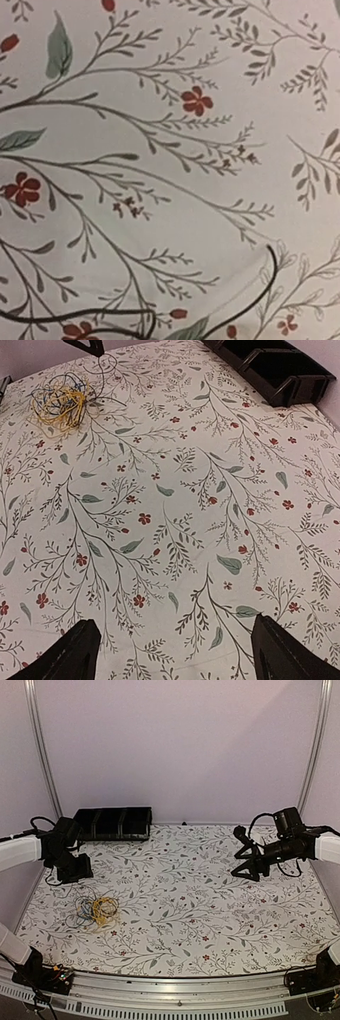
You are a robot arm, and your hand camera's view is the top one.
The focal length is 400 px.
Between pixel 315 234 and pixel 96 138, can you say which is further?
pixel 315 234

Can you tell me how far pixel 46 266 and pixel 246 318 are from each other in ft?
0.340

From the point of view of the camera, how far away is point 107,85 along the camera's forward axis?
181mm

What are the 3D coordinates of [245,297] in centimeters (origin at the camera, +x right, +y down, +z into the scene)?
(3.9, 6.5, 19.6)

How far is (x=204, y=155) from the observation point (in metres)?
0.191

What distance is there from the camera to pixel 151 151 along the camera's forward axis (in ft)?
0.608

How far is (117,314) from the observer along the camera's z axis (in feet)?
0.598

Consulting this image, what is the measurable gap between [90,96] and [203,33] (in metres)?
0.064

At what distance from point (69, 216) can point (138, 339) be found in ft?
0.227

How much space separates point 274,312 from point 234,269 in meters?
0.035

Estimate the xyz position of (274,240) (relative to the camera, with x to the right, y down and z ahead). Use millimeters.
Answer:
(53, 36, 199)

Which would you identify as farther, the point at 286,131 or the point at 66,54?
the point at 286,131

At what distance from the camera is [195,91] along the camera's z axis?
0.190 meters

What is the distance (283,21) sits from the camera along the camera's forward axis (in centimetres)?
20.0

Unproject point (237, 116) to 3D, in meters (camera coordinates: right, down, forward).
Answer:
(0.033, -0.026, 0.194)

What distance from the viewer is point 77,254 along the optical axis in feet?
0.585

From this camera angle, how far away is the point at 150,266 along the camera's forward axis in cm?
18.6

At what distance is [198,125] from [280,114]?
44mm

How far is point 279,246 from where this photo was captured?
0.655ft

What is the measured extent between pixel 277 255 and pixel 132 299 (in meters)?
0.077

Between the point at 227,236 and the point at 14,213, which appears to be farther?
the point at 227,236
